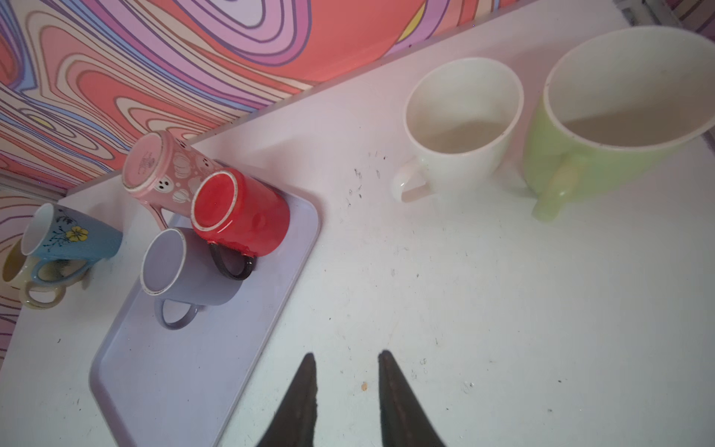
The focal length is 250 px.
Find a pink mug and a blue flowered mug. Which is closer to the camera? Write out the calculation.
Pink mug: pixel (165, 171), depth ~ 29.1 cm
Blue flowered mug: pixel (63, 235), depth ~ 39.9 cm
Comparison: 29.1 < 39.9
Answer: pink mug
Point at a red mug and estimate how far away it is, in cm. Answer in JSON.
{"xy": [239, 211], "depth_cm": 26.6}
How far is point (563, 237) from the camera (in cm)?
22.3
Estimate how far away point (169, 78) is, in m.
0.413
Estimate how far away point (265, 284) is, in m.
0.325
